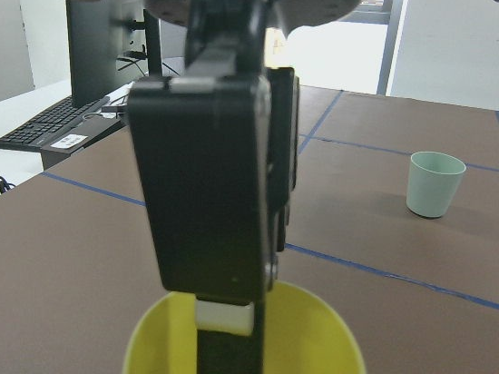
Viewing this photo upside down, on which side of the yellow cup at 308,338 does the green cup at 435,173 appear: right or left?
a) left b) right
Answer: a) left
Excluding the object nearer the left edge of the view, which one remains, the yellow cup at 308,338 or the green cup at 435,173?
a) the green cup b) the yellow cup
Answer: a) the green cup
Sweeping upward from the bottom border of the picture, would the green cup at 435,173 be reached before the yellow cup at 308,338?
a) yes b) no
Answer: b) no
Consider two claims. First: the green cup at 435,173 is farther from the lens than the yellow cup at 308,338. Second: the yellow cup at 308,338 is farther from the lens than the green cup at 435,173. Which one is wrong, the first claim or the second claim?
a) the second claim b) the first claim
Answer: a) the second claim
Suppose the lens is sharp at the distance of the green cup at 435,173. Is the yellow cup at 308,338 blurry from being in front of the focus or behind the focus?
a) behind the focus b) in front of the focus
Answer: b) in front of the focus
